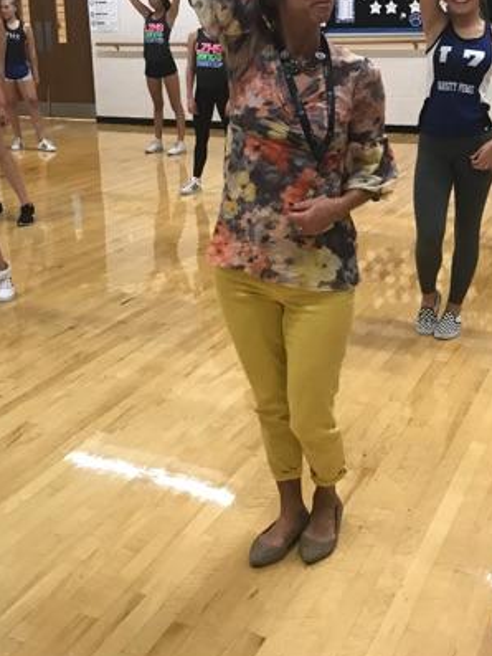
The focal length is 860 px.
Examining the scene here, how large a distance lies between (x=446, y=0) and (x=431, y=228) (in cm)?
92

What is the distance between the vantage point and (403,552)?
2.37 meters

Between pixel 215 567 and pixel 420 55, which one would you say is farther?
pixel 420 55

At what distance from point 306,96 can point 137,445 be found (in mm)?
1496

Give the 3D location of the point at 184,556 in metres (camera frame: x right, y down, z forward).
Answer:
(-0.17, 0.61, 2.36)

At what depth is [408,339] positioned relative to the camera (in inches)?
149

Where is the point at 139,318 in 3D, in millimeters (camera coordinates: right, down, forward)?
(-512, -48, 4097)

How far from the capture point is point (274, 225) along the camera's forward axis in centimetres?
192

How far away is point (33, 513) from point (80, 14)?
30.7 ft

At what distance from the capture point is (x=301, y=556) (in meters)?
2.34

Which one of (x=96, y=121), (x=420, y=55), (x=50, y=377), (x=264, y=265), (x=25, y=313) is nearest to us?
(x=264, y=265)

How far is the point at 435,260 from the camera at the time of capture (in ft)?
12.3

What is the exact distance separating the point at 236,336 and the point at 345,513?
2.45 feet

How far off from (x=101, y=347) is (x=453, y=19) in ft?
6.59

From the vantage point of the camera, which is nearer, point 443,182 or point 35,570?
point 35,570

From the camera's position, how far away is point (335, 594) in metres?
2.21

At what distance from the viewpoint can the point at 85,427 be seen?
306 centimetres

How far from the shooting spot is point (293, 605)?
2.17m

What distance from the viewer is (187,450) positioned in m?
2.89

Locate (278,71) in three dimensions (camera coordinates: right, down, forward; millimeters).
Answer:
(71, -558, 1836)

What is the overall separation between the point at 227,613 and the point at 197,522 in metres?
0.40

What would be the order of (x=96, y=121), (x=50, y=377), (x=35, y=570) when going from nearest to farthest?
(x=35, y=570)
(x=50, y=377)
(x=96, y=121)

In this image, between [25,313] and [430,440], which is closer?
[430,440]
